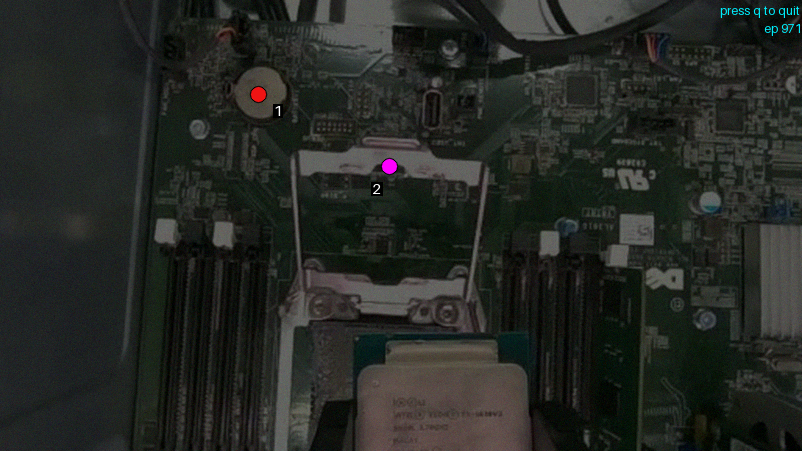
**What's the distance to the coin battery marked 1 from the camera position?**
Roughly 9.2 inches

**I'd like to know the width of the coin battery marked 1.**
Roughly 0.9 inches

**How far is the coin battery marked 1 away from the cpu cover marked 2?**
Roughly 2.2 inches

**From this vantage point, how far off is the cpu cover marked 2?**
Roughly 9.2 inches

